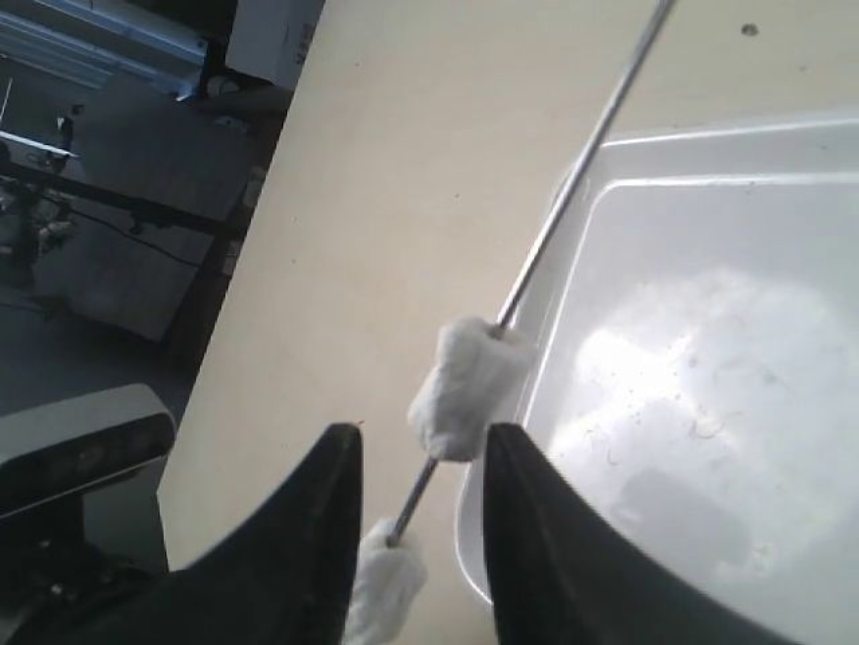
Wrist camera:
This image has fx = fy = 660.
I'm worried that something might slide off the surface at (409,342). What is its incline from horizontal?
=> 0°
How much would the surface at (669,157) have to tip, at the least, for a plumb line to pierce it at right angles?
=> 37°
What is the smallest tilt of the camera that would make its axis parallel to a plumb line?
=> 61°
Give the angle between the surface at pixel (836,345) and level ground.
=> 1°
